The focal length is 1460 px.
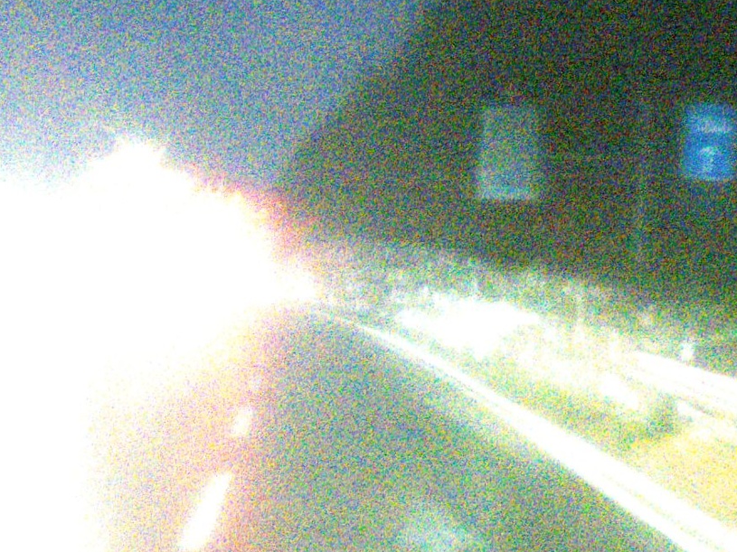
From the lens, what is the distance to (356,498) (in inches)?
392

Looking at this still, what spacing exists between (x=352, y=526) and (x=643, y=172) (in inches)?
215

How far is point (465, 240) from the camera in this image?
161 feet

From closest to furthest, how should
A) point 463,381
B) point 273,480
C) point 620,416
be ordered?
point 273,480 → point 620,416 → point 463,381

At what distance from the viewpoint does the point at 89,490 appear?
1026cm

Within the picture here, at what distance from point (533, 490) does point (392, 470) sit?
1525 mm

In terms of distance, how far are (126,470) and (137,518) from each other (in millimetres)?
2191

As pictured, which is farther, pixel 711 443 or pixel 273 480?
pixel 273 480

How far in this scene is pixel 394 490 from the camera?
34.4 feet

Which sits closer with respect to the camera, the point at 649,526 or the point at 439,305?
the point at 649,526

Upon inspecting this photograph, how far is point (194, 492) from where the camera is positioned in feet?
33.2

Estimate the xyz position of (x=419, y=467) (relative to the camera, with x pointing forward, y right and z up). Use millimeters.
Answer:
(11618, 401, -1458)

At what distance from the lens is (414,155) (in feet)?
209

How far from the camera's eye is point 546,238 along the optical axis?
38.9 meters

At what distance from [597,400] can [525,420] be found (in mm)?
1082

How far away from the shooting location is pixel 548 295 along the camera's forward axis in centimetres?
2244

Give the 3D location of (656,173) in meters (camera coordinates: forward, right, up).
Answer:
(13.14, 2.60, 0.89)

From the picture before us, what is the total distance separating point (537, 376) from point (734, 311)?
5585 mm

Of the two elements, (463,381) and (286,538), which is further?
(463,381)

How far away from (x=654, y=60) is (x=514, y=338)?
1226 cm

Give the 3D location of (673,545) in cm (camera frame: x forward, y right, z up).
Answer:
(837, 176, -148)

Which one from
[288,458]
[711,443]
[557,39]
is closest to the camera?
[711,443]

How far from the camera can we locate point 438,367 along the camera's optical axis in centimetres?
2495
